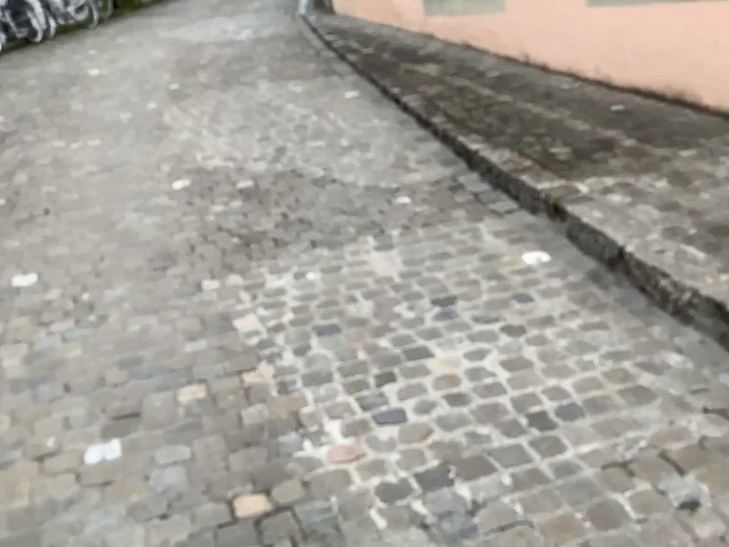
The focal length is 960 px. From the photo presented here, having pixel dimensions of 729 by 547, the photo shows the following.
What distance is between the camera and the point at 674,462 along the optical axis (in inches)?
90.5

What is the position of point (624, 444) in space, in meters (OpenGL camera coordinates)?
(0.65, -0.43, -2.39)

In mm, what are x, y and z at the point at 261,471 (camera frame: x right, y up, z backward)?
(-262, -506, -2444)

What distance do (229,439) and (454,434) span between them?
610 millimetres

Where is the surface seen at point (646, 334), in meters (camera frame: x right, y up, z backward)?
(0.86, -0.18, -2.91)

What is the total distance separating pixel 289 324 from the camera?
323 centimetres

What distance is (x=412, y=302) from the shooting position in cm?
330

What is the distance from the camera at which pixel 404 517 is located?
221 cm

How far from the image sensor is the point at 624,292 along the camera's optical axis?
321 cm

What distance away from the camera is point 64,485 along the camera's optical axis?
2.47 metres

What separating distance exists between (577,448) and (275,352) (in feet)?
3.50

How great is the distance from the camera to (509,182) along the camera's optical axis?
4330 mm

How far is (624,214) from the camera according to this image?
3.50 metres

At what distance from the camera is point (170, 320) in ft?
11.0

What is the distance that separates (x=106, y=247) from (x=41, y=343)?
901 mm
